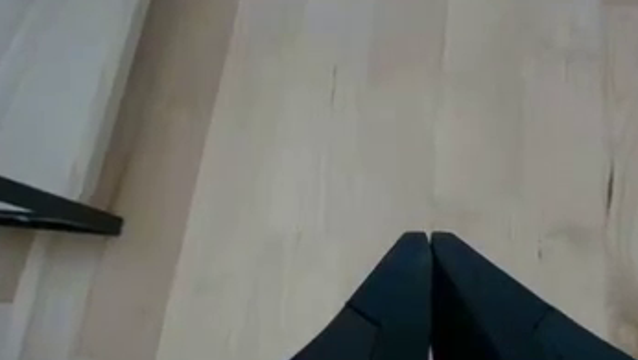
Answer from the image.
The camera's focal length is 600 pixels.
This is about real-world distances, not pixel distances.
1. Based on this photo, what's the distance between pixel x=124, y=264 and pixel x=426, y=154?
They're about 7.4 inches apart.
2. Depth to pixel x=495, y=26, please.
Depth: 14.5 inches.
3. In this picture, how far from the camera is pixel x=78, y=320?
It's about 13.9 inches away.
4. Please compute the straight-line distance between pixel x=78, y=320 and pixel x=249, y=157.
Around 5.2 inches.
5. Tell me the distance between the camera and pixel x=124, y=264.
Roughly 14.1 inches.
6. What depth does the camera see pixel x=426, y=154 at?
13.6 inches, roughly.
